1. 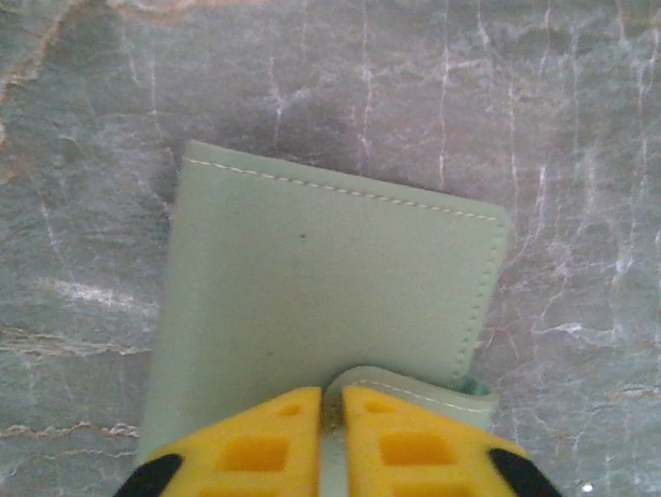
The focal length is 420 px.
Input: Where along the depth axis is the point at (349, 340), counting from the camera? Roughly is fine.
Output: 4 inches
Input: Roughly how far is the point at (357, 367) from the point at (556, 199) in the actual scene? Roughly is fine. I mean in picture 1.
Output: 3 inches
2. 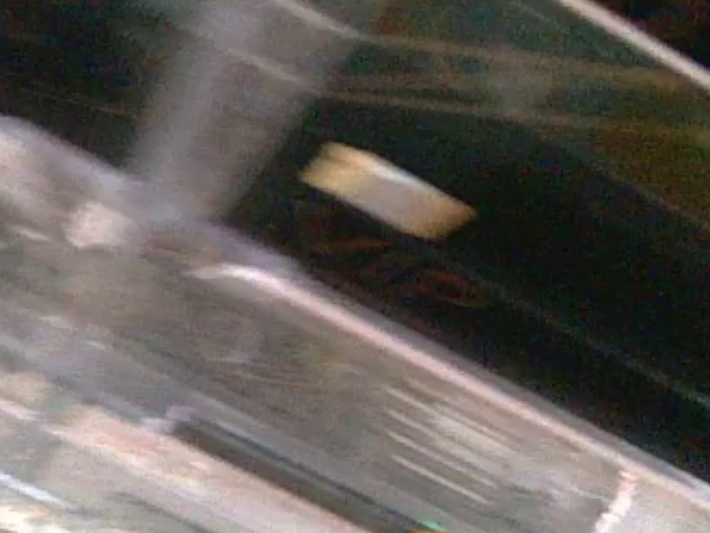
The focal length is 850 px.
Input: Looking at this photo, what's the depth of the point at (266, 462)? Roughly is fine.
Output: 6 inches
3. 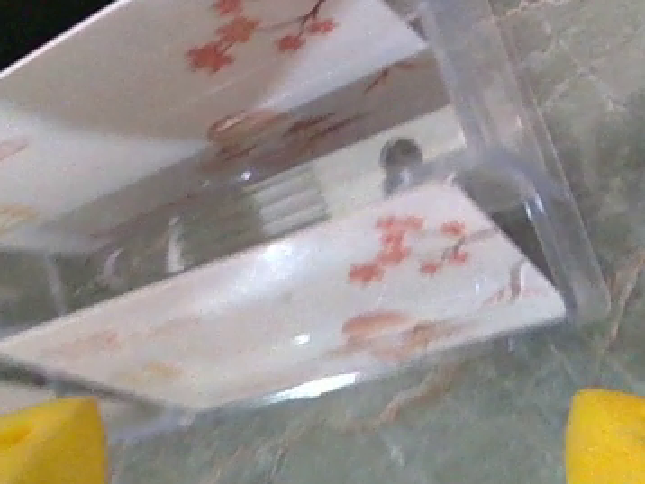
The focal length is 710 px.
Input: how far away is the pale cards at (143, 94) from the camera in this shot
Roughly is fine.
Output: 3 inches
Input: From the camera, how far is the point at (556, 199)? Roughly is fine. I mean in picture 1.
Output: 4 inches
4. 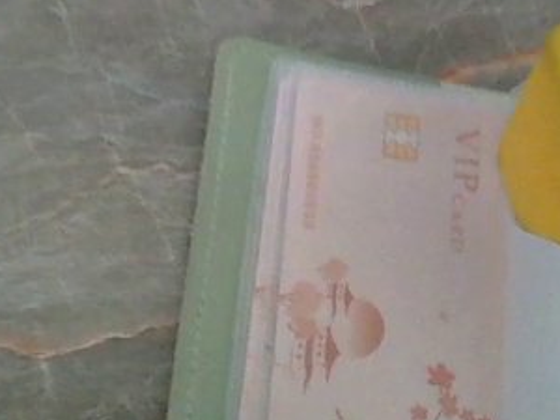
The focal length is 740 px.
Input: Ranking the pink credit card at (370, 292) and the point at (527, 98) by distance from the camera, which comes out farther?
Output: the pink credit card at (370, 292)
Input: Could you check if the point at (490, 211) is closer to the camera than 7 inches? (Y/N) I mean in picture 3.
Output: Y
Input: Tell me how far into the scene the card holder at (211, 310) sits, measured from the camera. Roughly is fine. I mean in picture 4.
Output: 7 inches
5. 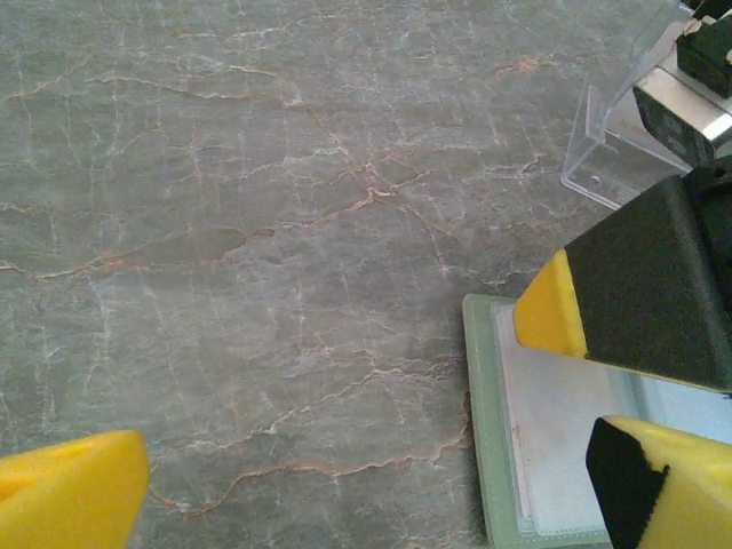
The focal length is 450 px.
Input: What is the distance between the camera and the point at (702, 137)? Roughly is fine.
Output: 6 inches
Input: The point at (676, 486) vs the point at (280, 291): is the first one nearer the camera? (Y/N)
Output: Y
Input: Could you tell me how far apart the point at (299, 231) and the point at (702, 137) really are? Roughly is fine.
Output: 7 inches
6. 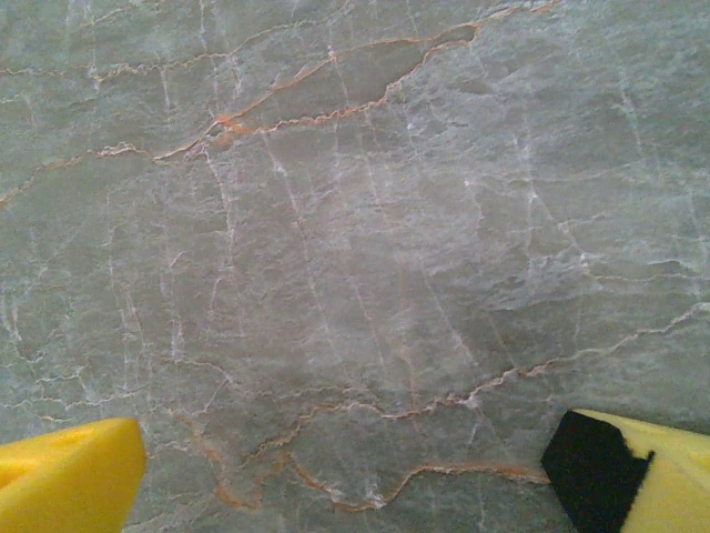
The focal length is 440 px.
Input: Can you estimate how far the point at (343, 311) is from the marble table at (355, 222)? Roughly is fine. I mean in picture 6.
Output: 1 inch
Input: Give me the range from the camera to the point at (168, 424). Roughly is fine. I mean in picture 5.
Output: 7 inches
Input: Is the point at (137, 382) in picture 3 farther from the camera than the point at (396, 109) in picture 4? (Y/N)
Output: N
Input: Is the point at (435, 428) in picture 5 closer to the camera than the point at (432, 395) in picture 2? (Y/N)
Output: N
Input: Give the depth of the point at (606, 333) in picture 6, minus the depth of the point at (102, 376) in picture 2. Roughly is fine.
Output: -2 inches
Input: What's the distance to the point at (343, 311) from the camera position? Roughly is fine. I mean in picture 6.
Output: 4 inches
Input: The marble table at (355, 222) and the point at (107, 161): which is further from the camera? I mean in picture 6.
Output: the point at (107, 161)
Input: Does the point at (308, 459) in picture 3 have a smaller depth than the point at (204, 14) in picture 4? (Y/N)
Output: Y
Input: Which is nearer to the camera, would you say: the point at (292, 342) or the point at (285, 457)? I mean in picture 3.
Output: the point at (292, 342)
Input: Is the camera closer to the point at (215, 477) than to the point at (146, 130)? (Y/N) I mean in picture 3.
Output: N
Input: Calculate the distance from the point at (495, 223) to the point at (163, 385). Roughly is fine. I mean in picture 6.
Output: 4 inches
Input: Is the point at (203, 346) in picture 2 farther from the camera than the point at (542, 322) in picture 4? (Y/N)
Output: N
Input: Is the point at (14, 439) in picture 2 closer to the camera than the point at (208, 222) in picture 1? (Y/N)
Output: N
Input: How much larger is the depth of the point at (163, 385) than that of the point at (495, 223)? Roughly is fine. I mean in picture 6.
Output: 1 inch
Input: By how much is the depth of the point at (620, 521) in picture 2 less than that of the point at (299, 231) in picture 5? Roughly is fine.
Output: 2 inches
